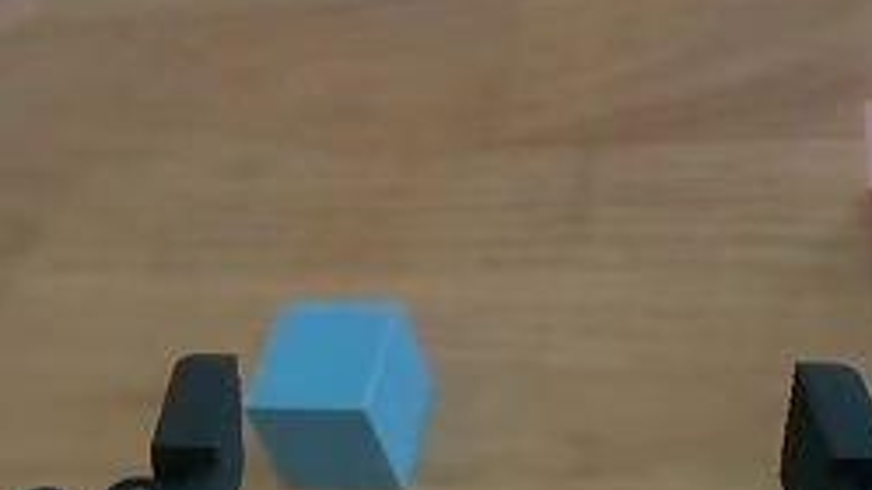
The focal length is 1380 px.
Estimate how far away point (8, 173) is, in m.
0.447
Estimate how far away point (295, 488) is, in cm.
31.7
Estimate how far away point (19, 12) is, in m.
0.528
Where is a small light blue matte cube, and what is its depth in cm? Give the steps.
Position in the image: (341, 397)
Edge pixels: (339, 302), (339, 488)
Size in the image = 488 - 302 = 186 px
True size ≈ 4.1 cm
Distance from the camera = focal length × true size / size in the image = 1380 × 4.1 / 186 = 30.4 cm
